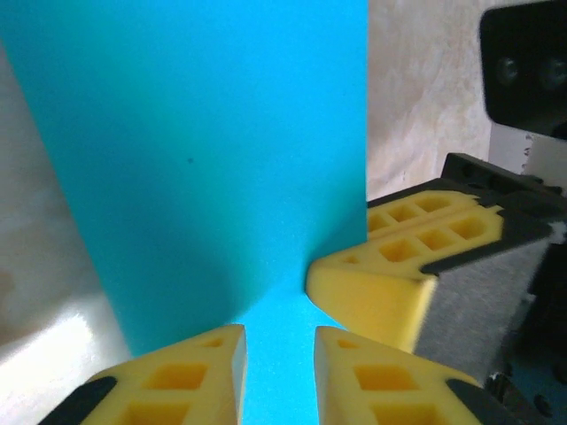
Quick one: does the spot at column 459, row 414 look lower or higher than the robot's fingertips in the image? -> lower
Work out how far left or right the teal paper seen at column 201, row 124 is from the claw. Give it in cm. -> left by 2.0
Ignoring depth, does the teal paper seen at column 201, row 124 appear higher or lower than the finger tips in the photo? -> higher
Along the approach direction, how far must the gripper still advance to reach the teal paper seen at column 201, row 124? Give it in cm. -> 1.7
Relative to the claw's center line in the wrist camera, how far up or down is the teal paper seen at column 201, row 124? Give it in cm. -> up by 5.4
